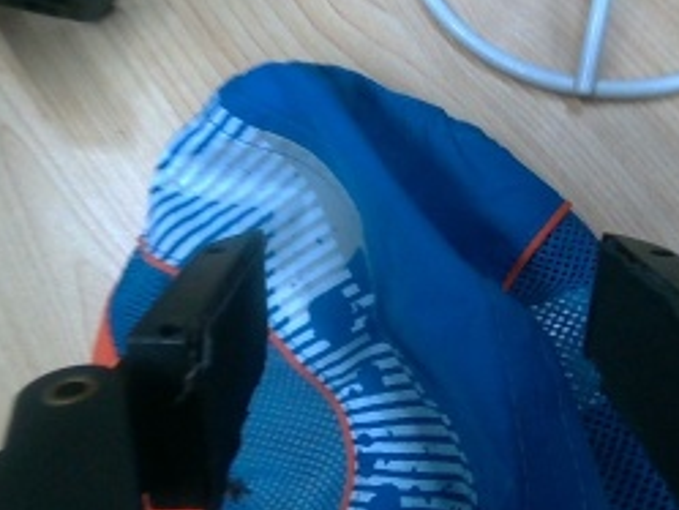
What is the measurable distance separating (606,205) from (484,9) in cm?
7.4

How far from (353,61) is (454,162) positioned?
7.2 cm

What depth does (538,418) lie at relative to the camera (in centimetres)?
8.1

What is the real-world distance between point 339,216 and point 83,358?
0.356 feet

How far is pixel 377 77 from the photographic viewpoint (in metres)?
0.192

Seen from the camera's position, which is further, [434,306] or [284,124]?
[284,124]

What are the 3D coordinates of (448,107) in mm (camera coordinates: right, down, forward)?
(35, -47, 185)

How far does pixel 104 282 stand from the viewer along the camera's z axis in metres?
0.196

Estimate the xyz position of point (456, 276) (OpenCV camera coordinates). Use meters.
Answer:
(0.018, 0.003, 0.088)

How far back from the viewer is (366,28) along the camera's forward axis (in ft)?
0.637

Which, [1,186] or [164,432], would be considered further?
[1,186]

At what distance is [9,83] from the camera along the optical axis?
0.213 m

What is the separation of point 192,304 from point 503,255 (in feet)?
0.264

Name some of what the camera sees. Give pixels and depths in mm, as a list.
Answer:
- cap (407,265): 93 mm

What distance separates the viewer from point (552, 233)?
0.136 metres

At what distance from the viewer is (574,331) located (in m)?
0.127

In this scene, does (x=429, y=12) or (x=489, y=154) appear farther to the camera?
(x=429, y=12)

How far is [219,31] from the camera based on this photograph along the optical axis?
203mm
